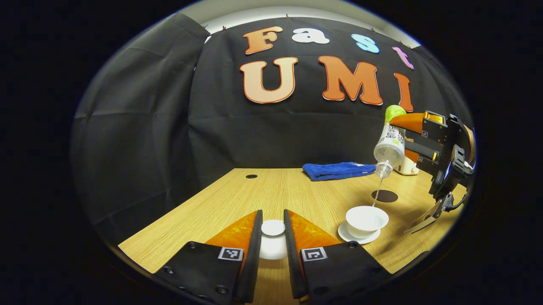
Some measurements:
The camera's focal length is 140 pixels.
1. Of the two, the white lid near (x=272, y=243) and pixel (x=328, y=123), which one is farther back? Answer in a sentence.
Of the pair the white lid near (x=272, y=243) and pixel (x=328, y=123), the one farther out is pixel (x=328, y=123).
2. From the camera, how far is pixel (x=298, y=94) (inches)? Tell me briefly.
Pixel (x=298, y=94) has a depth from the camera of 25.0 inches.
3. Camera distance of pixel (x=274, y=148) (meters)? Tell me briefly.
Pixel (x=274, y=148) appears at a camera distance of 0.746 meters.
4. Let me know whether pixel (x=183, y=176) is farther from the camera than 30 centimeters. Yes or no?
yes
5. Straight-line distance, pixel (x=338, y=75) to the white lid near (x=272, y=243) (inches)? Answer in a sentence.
The real-world distance between pixel (x=338, y=75) and the white lid near (x=272, y=243) is approximately 32.3 inches.
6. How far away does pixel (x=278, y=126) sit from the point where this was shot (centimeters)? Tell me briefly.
The camera sees pixel (x=278, y=126) at a depth of 70.4 centimeters.
